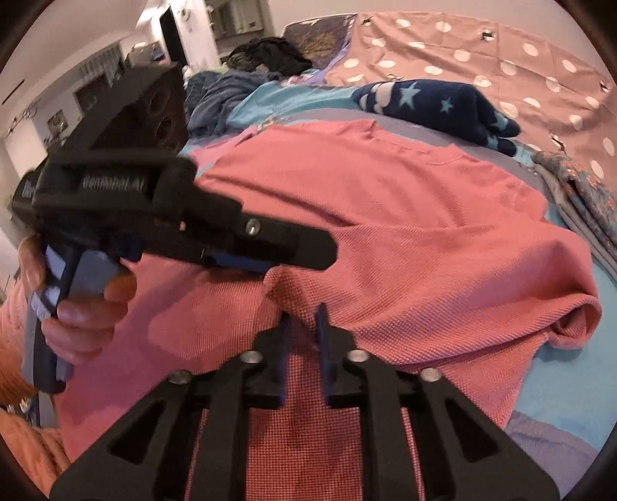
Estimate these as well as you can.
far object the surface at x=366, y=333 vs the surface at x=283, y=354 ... surface at x=366, y=333
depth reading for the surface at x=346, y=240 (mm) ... 170
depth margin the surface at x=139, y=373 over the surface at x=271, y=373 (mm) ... 46
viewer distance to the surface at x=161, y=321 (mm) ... 145
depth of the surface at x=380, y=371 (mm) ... 69
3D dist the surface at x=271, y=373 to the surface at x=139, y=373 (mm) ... 123
